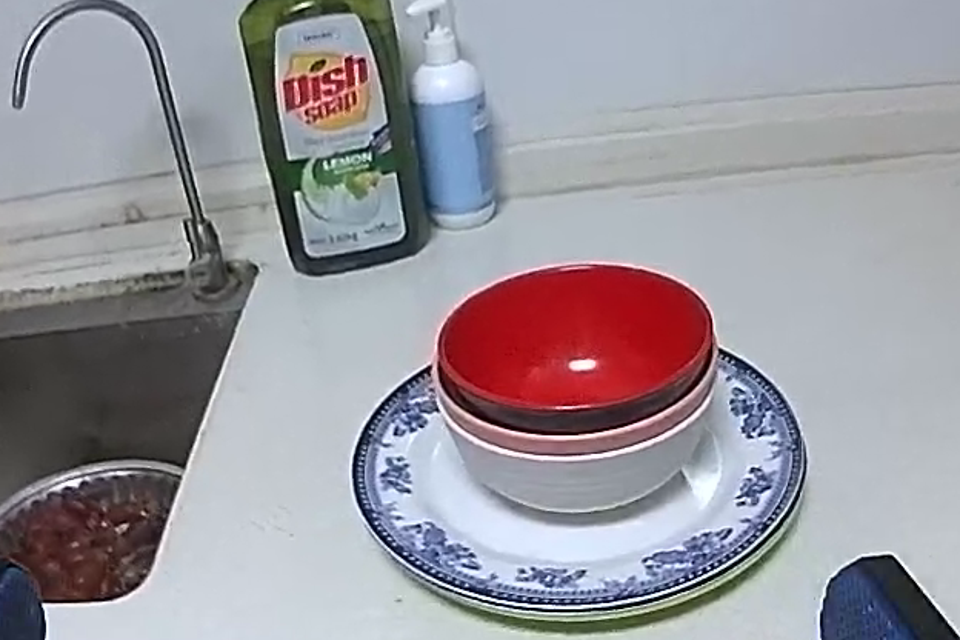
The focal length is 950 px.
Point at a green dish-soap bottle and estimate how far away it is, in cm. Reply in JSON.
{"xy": [319, 36], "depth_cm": 60.6}
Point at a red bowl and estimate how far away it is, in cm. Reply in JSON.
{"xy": [583, 348], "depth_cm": 43.0}
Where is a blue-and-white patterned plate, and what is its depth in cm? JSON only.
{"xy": [499, 556], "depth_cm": 37.8}
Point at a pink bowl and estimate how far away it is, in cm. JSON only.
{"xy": [473, 425], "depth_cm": 37.1}
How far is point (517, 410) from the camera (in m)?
0.351
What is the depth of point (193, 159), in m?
0.764
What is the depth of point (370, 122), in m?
0.638
